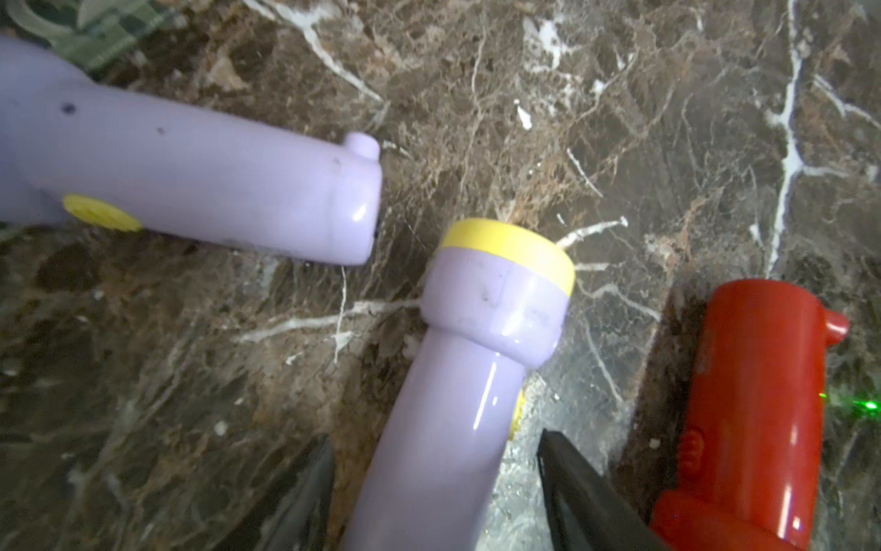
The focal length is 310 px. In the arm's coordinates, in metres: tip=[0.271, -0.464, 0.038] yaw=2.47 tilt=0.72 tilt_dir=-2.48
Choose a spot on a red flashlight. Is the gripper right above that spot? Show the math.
Red flashlight: pixel (753, 405)
Where the gripper would land: (436, 449)
Gap right in the picture ≈ 0.115 m
Gap up in the picture ≈ 0.010 m
Picture right, in the arm's axes = (cos(yaw), sin(yaw)) = (cos(2.47), sin(2.47)) = (-0.783, 0.622)
Picture up, in the arm's axes = (-sin(yaw), cos(yaw)) = (-0.622, -0.783)
Move = gap right × picture right + gap up × picture up = 0.115 × (-0.783, 0.622) + 0.010 × (-0.622, -0.783) = (-0.096, 0.064) m
Goal = tip + move = (0.271, -0.464) + (-0.096, 0.064) = (0.175, -0.400) m
Distance to move = √((-0.096)² + 0.064²) = 0.115 m
Lined up (within 0.02 m)? 0.115 ≥ 0.02, so no
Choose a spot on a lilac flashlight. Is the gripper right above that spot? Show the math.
Lilac flashlight: pixel (476, 357)
Where the gripper would land: (436, 449)
Gap right in the picture ≈ 0.007 m
Gap up in the picture ≈ 0.026 m
Picture right, in the arm's axes = (cos(yaw), sin(yaw)) = (cos(2.47), sin(2.47)) = (-0.783, 0.622)
Picture up, in the arm's axes = (-sin(yaw), cos(yaw)) = (-0.622, -0.783)
Move = gap right × picture right + gap up × picture up = 0.007 × (-0.783, 0.622) + 0.026 × (-0.622, -0.783) = (-0.022, -0.016) m
Goal = tip + move = (0.271, -0.464) + (-0.022, -0.016) = (0.249, -0.480) m
Distance to move = √((-0.022)² + (-0.016)²) = 0.027 m
Lined up (within 0.02 m)? 0.027 ≥ 0.02, so no
